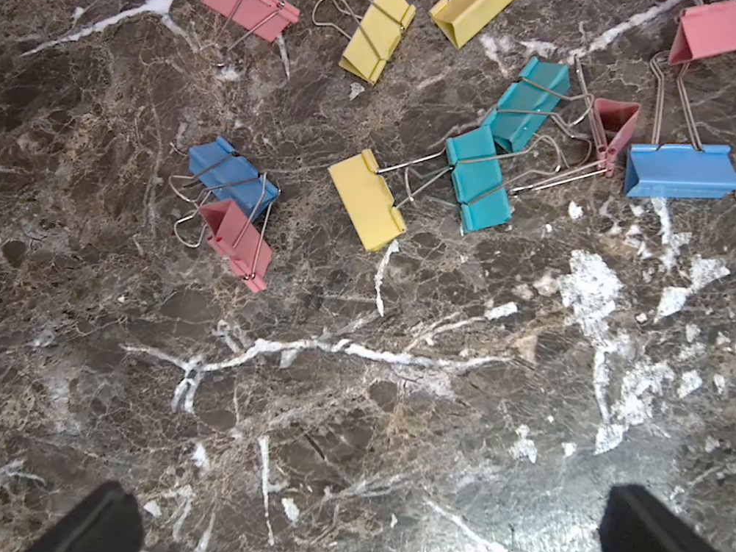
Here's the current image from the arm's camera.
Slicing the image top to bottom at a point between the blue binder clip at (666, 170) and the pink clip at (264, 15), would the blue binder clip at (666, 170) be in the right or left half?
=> right
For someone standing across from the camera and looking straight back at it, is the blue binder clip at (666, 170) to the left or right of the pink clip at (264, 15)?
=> left
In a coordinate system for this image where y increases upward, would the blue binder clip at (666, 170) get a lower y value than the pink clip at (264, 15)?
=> yes
